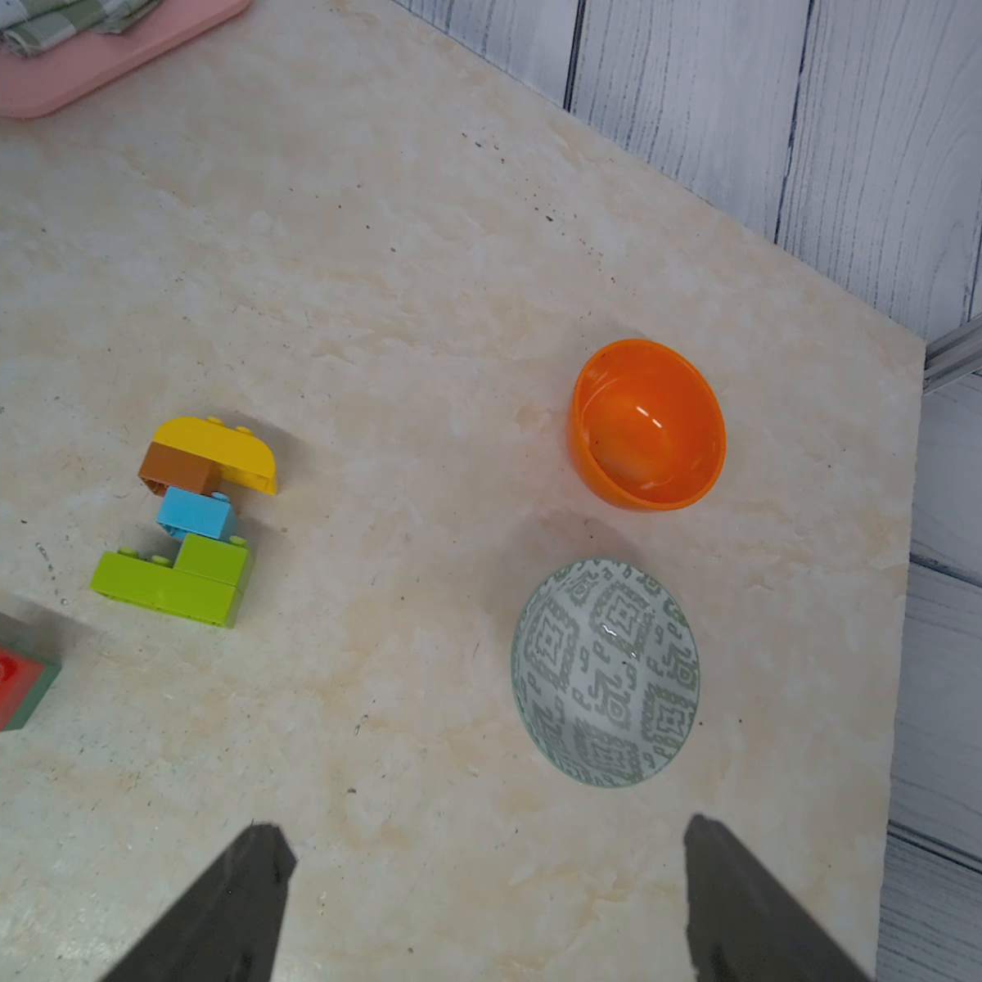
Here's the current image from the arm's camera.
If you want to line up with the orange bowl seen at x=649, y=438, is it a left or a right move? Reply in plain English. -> Looks like right.
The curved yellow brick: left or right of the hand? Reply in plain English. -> Pretty sure it's left.
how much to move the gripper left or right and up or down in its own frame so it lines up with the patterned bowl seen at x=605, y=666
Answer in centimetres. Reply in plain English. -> Move 7.1 cm right and 14.3 cm down.
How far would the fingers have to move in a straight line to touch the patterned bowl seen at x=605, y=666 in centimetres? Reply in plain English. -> Distance is 26.4 cm.
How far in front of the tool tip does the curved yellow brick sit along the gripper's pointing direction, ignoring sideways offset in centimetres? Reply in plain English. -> Still 21.8 cm.
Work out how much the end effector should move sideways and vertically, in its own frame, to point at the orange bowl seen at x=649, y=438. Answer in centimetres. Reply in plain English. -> Move the gripper 10.9 cm right and 3.6 cm down.
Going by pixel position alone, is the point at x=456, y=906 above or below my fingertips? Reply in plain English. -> In the image, the point at x=456, y=906 is below the fingertips.
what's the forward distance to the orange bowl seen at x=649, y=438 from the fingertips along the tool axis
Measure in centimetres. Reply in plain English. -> Close to 30.7 cm.
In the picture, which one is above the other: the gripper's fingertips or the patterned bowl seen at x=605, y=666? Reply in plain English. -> In the picture, the patterned bowl seen at x=605, y=666 is above the gripper's fingertips.
